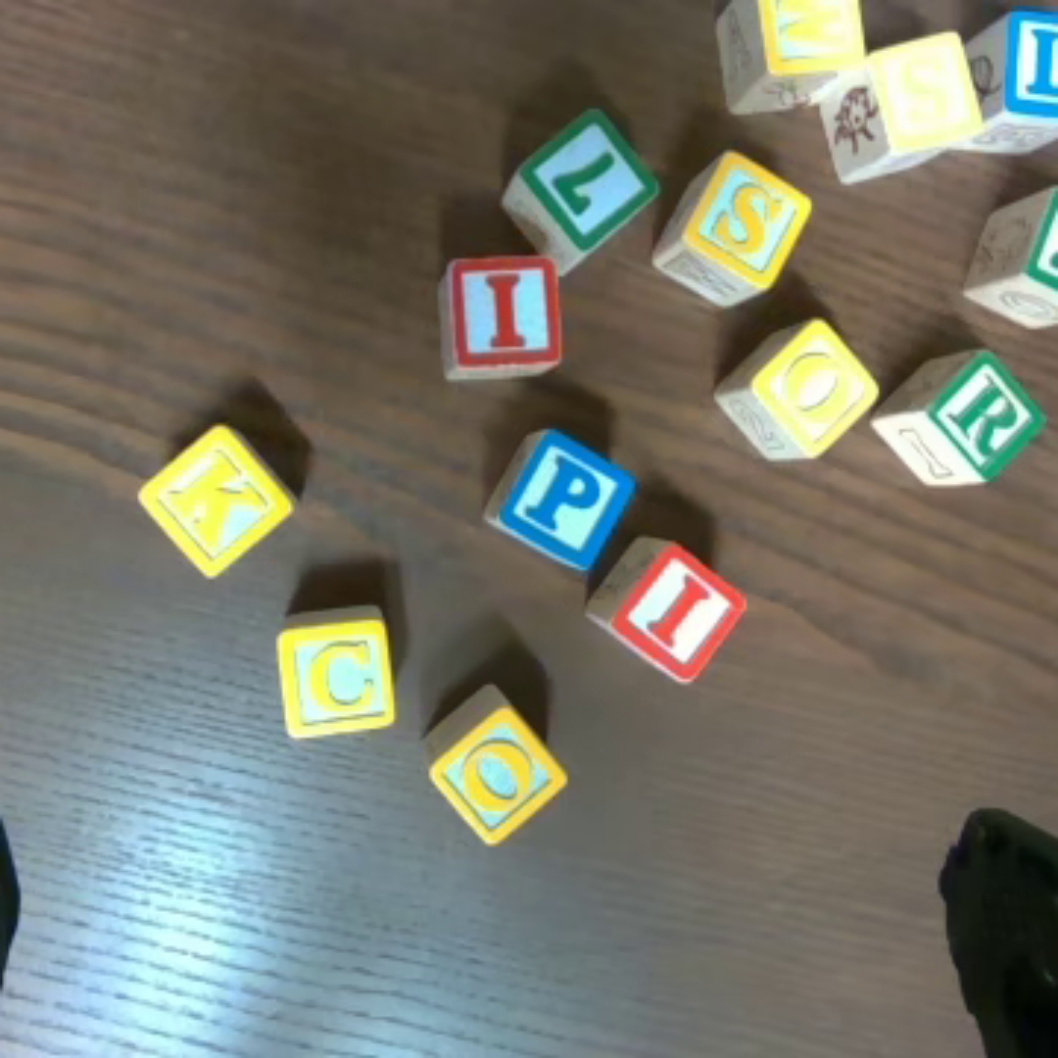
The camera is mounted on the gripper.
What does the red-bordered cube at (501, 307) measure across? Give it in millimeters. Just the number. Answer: 32
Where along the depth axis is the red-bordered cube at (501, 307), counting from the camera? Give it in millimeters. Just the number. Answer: 260
